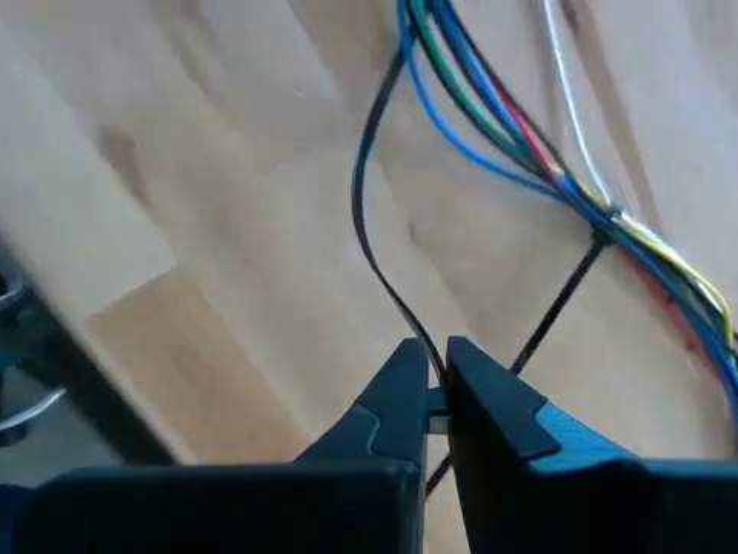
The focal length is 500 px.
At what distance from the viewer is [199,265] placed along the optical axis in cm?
20.1

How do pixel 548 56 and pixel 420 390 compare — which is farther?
pixel 548 56

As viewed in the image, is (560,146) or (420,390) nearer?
(420,390)

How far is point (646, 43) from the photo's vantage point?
0.190 metres

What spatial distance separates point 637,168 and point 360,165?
0.381ft

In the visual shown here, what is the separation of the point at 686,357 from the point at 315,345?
6.85 inches

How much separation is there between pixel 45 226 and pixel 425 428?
0.185 m

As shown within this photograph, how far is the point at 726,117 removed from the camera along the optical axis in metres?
0.200

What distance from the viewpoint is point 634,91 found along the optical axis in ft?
0.639

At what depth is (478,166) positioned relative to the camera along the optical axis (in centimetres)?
19.8

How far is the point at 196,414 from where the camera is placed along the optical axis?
21.6cm

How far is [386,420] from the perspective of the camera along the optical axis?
6.7cm

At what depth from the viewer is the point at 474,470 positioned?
0.250 feet

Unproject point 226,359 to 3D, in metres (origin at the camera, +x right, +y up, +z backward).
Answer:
(-0.059, -0.035, -0.211)

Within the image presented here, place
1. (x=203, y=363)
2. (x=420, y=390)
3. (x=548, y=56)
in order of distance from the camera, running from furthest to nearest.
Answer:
(x=203, y=363) > (x=548, y=56) > (x=420, y=390)

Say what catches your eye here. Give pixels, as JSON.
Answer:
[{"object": "thin black strand", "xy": [359, 203]}]

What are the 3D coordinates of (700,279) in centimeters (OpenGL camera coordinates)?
(15.1, -0.1, -21.8)

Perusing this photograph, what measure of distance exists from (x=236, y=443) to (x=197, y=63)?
15.6 cm
